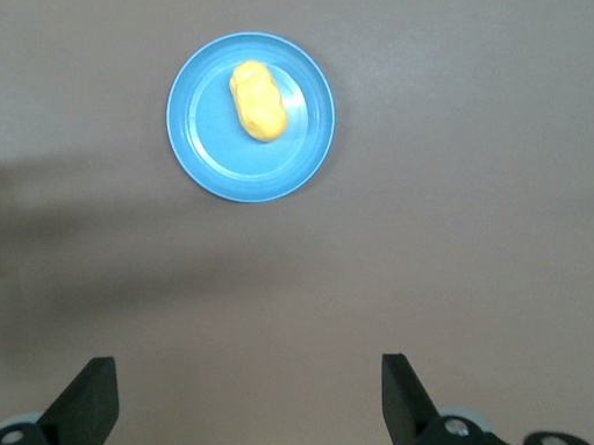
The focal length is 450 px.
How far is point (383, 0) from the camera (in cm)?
52.9
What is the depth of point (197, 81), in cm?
53.5
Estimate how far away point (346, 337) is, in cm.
58.7
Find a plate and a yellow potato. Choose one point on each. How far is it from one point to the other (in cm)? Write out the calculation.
Plate: pixel (238, 167), depth ≈ 55.2 cm
Yellow potato: pixel (262, 115), depth ≈ 50.4 cm
Offset in the image plane ≈ 6.3 cm
Depth offset = 55.2 - 50.4 = 4.8 cm
Straight-line distance = √(offset in the image plane² + depth offset²) = √(6.3² + 4.8²) = 7.9 cm
